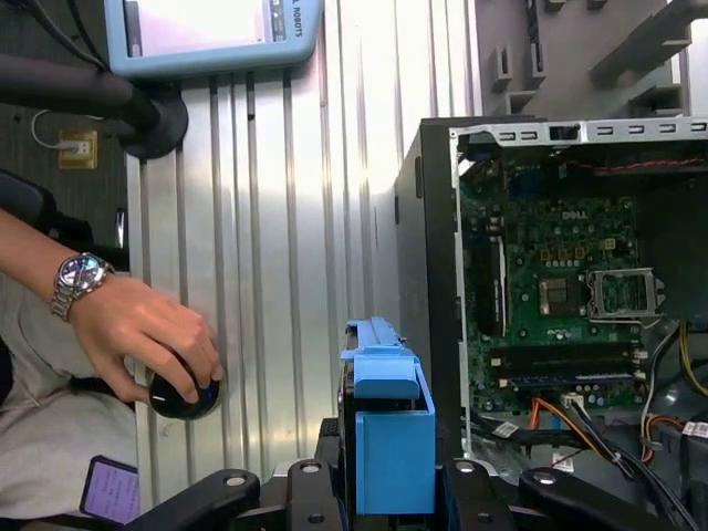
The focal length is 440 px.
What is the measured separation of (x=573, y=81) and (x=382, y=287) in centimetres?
30.5

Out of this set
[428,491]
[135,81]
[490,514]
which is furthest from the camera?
[135,81]

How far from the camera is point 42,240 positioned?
45.6cm

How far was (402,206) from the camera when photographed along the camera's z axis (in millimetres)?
414

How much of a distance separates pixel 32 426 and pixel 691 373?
34.09 inches

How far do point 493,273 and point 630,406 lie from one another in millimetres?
227

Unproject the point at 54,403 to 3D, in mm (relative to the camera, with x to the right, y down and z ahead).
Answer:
(-473, 212, 692)

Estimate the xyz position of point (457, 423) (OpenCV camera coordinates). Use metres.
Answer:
(0.072, 0.103, 0.296)

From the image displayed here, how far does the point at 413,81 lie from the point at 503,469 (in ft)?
1.304

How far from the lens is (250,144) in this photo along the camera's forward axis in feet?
1.579

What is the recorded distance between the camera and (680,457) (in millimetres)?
392

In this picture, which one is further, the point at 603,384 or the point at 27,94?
the point at 603,384

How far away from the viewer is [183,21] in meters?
0.453

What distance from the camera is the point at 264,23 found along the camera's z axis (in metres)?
0.450

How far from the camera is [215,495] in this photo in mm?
99

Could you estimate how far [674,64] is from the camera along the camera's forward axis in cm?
48.1

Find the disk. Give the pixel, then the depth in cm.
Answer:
(384, 425), 11.6 cm

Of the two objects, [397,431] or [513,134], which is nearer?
[397,431]
